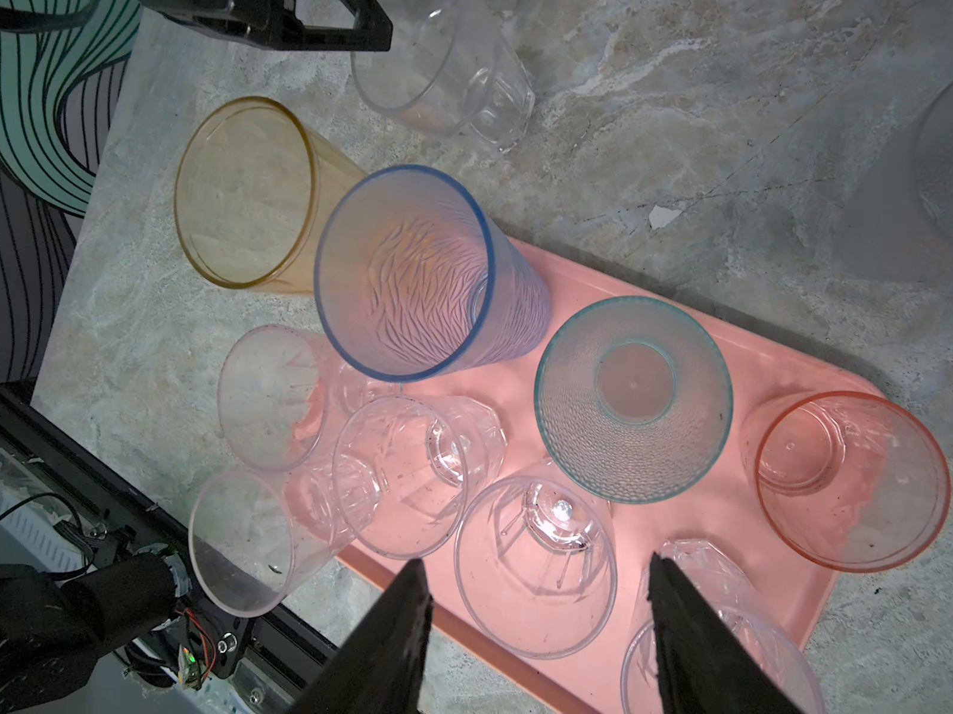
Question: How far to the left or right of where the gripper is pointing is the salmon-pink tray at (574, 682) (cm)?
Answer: Something like 2.9 centimetres to the right.

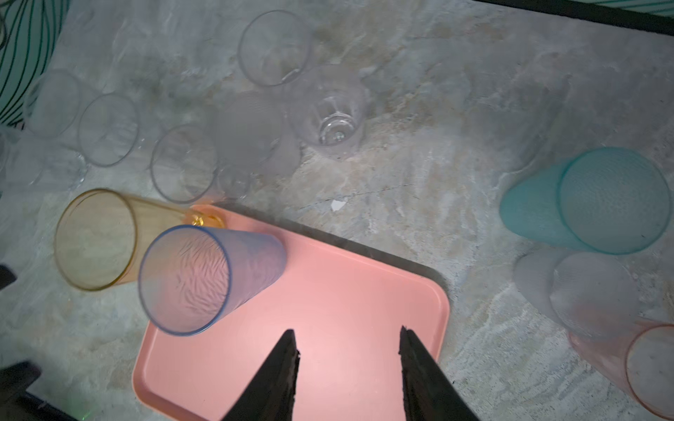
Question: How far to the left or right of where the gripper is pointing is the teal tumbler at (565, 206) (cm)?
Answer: Something like 17.9 centimetres to the right.

